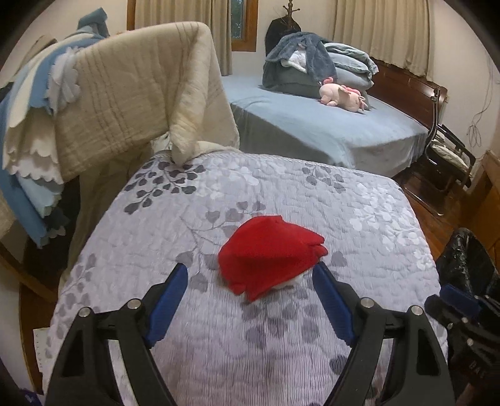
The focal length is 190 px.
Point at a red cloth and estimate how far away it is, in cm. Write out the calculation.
Pixel: (268, 251)
Opposite edges: (251, 218), (286, 281)
Apparent size = √((286 - 251)² + (281 - 218)²) = 72 px
Actual size ≈ 6.5 cm
Depth = focal length × actual size / apparent size = 190 × 6.5 / 72 = 17.2 cm
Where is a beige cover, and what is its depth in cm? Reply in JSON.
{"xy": [148, 82], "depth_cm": 27.9}
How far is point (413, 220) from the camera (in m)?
0.265
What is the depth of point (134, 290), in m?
0.183
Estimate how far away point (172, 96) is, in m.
0.333
